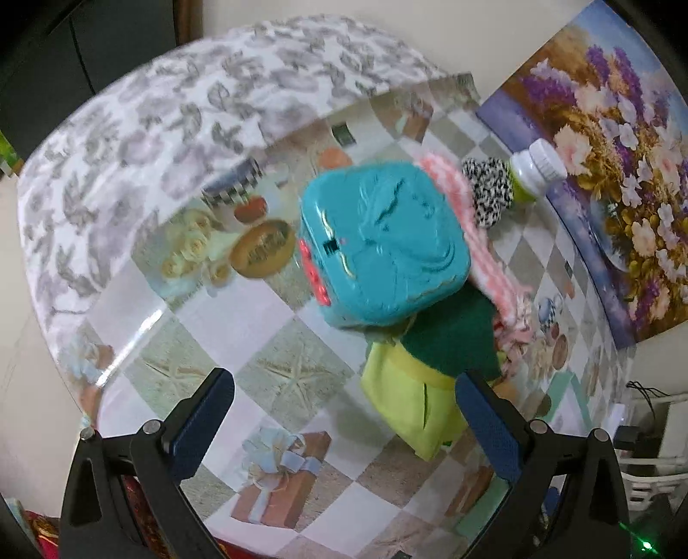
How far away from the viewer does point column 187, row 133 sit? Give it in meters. 0.188 meters
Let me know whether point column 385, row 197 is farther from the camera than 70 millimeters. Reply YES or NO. YES
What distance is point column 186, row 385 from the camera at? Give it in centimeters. 15.5 centimeters
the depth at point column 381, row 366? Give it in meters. 0.169 meters
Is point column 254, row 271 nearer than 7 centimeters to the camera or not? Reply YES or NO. NO
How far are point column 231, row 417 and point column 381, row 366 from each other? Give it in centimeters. 11.1 centimeters
